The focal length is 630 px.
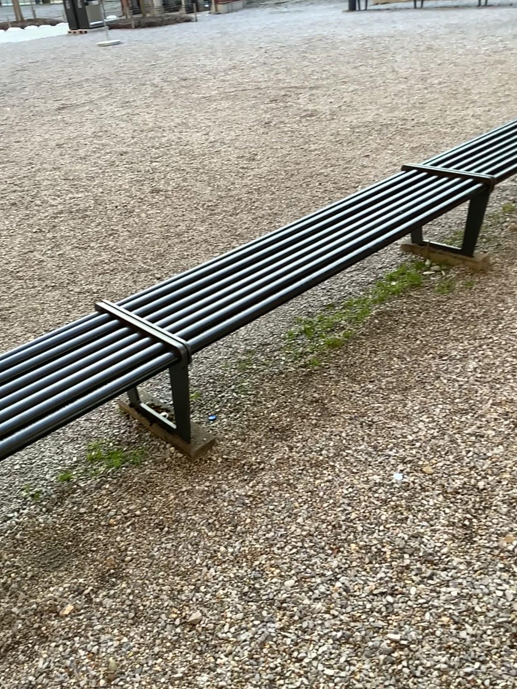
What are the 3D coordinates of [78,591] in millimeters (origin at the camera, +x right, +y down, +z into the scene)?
(-530, 727, 1862)

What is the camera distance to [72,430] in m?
2.53

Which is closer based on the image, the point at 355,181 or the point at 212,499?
the point at 212,499

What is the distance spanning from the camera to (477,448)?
7.28ft

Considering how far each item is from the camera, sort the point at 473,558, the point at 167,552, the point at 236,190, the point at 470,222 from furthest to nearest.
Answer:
the point at 236,190, the point at 470,222, the point at 167,552, the point at 473,558

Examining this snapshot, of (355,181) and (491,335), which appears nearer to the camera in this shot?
(491,335)

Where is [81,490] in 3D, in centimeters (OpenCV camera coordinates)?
(-63, 52, 225)

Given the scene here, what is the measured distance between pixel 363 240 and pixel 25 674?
2.02 meters

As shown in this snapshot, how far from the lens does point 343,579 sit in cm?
180

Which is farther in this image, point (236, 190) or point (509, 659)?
point (236, 190)

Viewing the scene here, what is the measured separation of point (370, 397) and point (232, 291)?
70 cm

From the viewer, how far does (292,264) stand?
2556 mm

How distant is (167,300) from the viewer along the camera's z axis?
2393 millimetres

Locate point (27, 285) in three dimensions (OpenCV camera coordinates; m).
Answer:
(-1.41, -0.36, 3.84)

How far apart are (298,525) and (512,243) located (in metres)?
2.47

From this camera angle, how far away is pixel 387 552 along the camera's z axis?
1.87 metres

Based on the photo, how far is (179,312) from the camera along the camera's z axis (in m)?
2.29

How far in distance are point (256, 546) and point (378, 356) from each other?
1153 mm

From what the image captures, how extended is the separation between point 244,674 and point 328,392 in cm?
123

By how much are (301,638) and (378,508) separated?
52cm

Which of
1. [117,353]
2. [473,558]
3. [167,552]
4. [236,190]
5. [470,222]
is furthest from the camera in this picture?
[236,190]

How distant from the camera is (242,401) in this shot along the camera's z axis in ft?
8.52

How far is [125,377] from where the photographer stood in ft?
6.51
